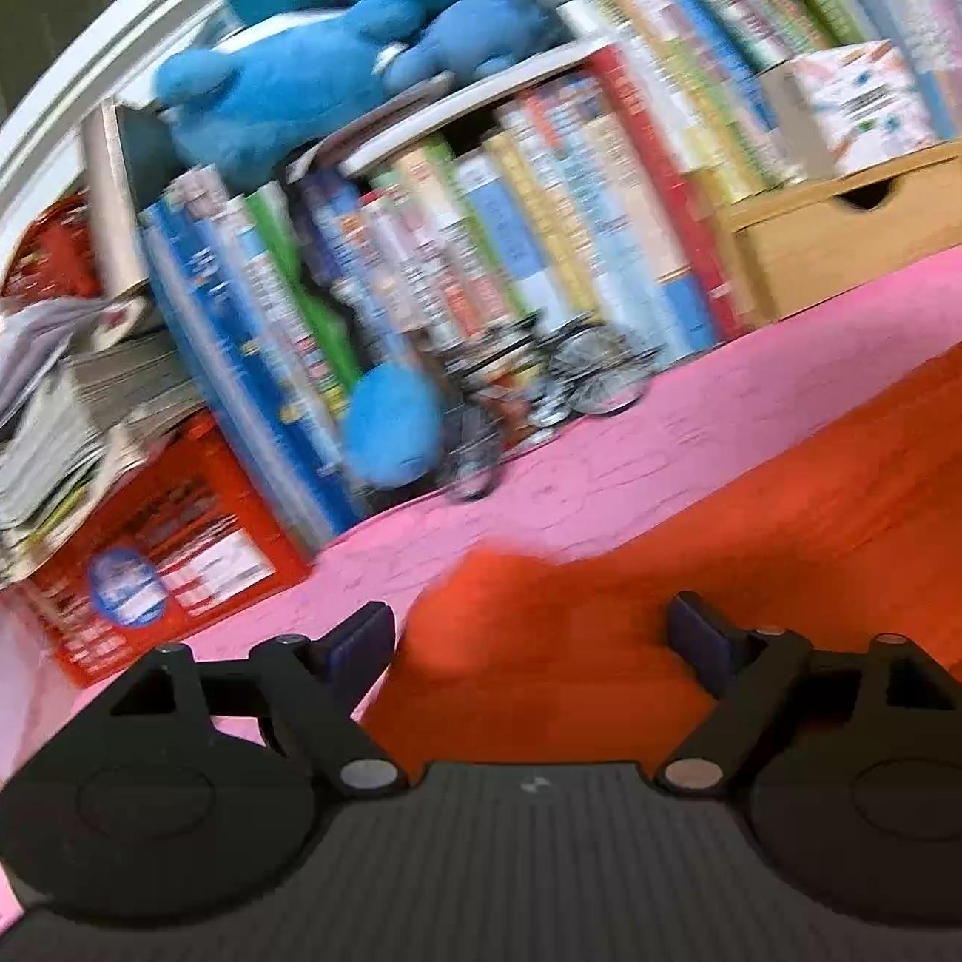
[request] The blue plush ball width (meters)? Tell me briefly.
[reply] Roughly 0.060 m.
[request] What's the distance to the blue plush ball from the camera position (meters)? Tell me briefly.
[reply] Close to 0.320 m.
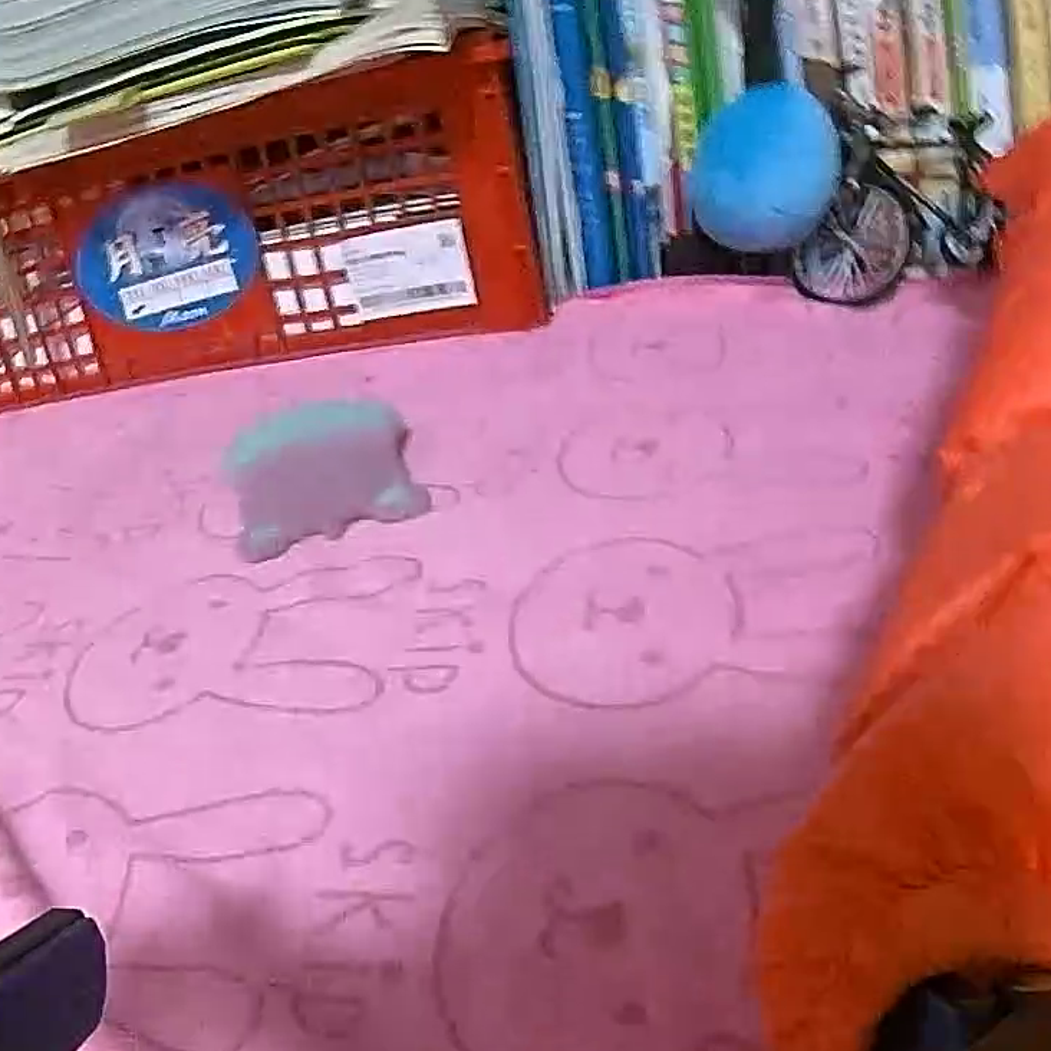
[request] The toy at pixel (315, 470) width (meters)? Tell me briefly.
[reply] Roughly 0.056 m.
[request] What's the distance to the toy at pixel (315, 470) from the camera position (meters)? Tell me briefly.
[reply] Close to 0.345 m.
